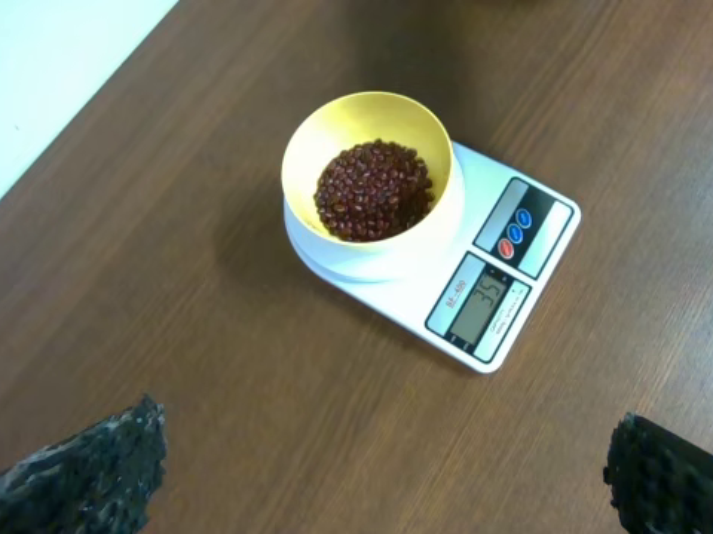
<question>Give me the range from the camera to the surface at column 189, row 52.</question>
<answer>51.4 cm.</answer>
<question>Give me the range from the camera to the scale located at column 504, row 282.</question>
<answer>35.4 cm.</answer>
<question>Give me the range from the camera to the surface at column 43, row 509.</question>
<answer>6.7 cm.</answer>
